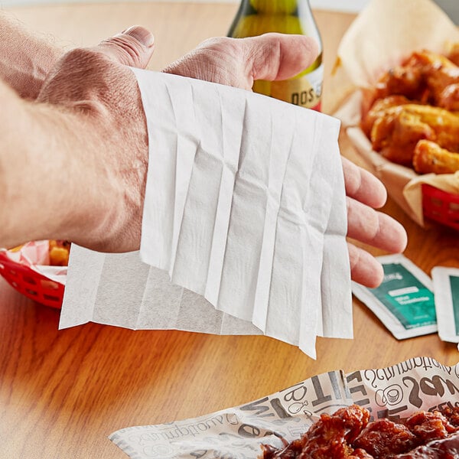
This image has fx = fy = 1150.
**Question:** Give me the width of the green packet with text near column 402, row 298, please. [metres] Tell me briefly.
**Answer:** Best guess: 0.063 m.

